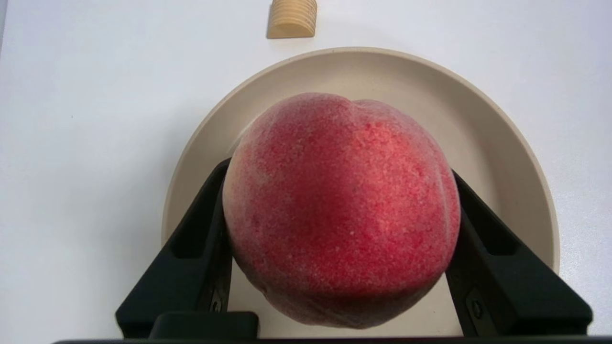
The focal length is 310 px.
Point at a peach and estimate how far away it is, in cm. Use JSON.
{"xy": [341, 197], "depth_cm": 6.7}
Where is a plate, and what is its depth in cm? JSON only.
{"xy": [389, 77], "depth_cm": 20.0}
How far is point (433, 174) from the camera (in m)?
0.075
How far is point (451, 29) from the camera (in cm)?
22.2
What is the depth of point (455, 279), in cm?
8.8
